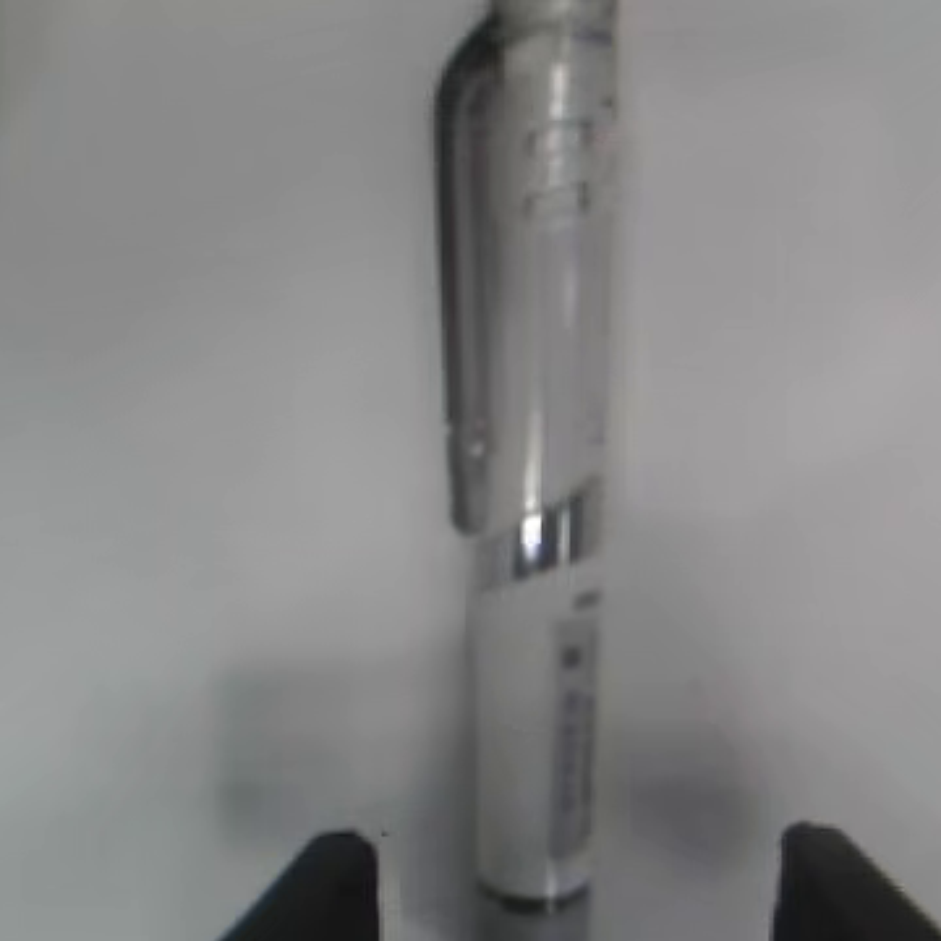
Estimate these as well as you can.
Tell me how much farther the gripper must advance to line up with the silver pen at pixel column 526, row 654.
1.0 centimetres

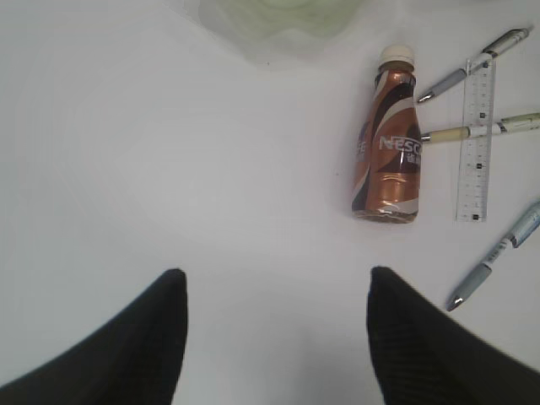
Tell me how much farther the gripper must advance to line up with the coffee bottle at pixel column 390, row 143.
24.7 centimetres

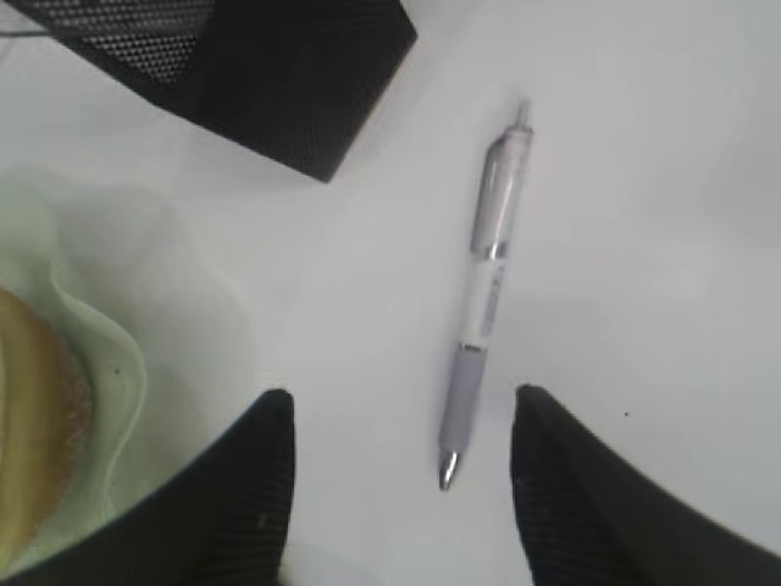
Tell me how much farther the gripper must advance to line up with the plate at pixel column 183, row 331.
13.8 centimetres

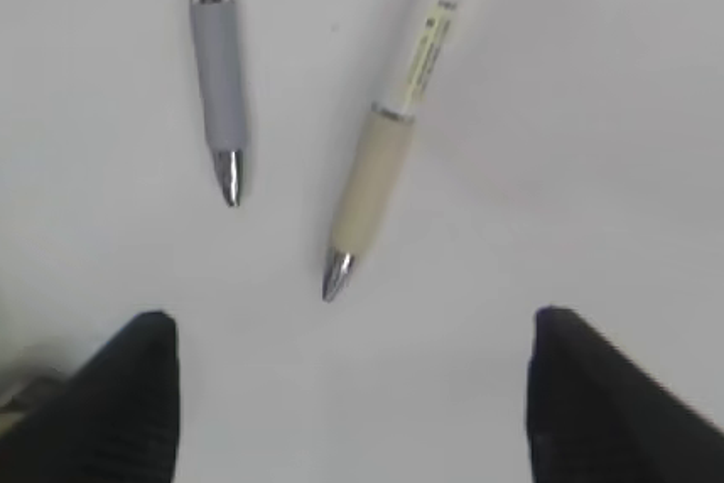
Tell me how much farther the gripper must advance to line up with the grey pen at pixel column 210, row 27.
11.0 centimetres

